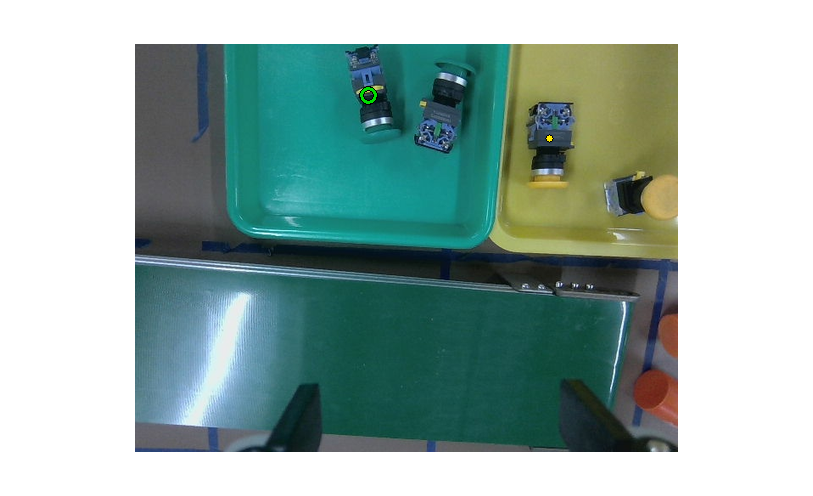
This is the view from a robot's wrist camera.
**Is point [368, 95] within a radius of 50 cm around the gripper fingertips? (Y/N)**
Y

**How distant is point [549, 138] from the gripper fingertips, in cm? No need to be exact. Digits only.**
28

